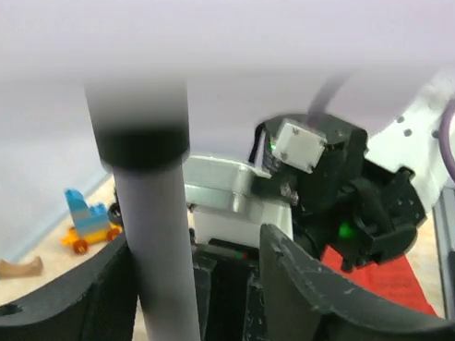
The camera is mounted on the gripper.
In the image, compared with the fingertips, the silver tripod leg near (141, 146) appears higher.
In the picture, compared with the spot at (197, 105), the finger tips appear lower.
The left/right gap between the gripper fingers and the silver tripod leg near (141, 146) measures 1.4 centimetres left.
